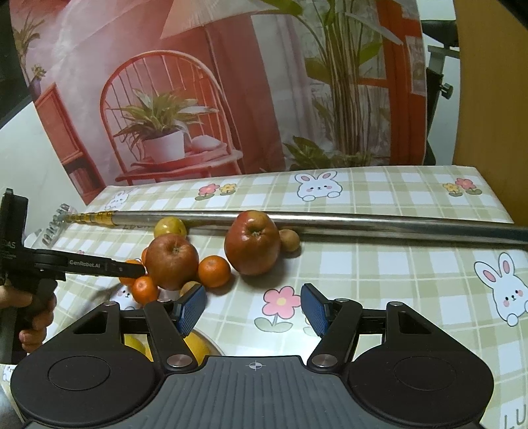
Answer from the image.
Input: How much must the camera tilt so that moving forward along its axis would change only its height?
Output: approx. 53 deg
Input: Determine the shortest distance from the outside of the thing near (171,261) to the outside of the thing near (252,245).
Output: approx. 3.4 centimetres
